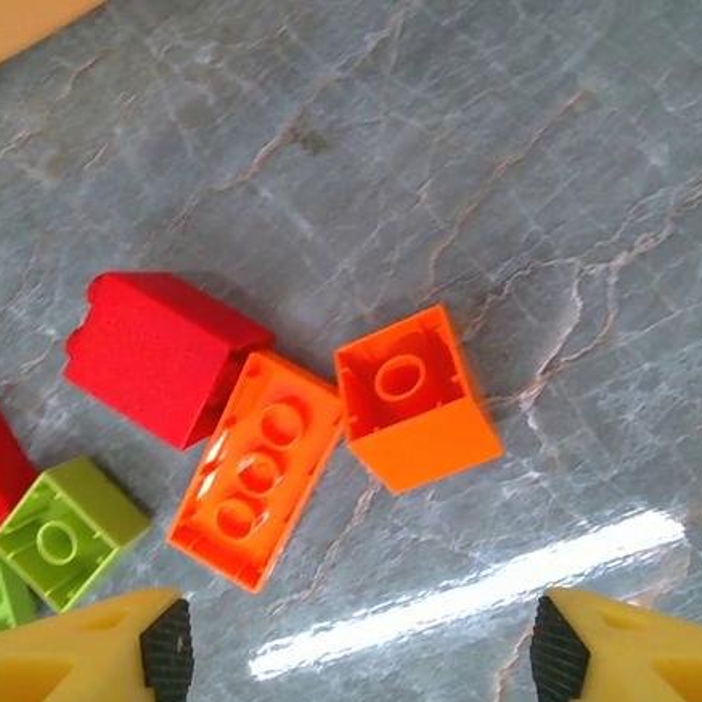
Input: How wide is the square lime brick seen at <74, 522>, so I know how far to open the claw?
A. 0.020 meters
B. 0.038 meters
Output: B
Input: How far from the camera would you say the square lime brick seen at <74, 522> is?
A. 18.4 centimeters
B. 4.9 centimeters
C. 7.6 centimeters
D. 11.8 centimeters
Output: A
